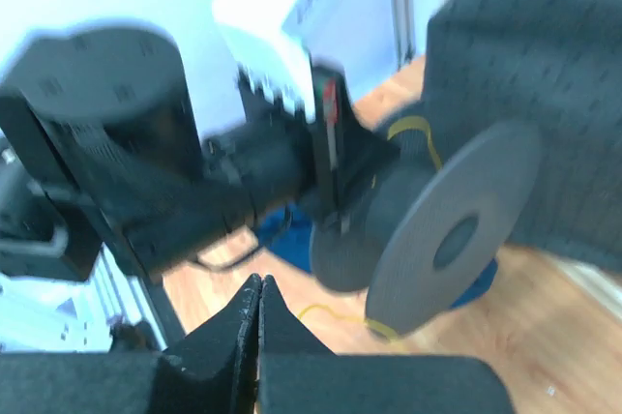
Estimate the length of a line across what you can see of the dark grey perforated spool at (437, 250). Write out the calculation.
Physical span ≈ 17.7 cm
Edge pixels: (383, 323), (531, 126)
Span in the image = √((531 - 383)² + (323 - 126)²) = 246 px
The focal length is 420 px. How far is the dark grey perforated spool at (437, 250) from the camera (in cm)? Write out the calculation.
Depth = focal length × physical span / span in the image = 420 × 17.7 / 246 = 30.2 cm
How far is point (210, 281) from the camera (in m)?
0.72
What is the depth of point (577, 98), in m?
0.31
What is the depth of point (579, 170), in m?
0.36
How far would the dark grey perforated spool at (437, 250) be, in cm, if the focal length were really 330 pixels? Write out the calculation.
Depth = focal length × physical span / span in the image = 330 × 17.7 / 246 = 23.7 cm
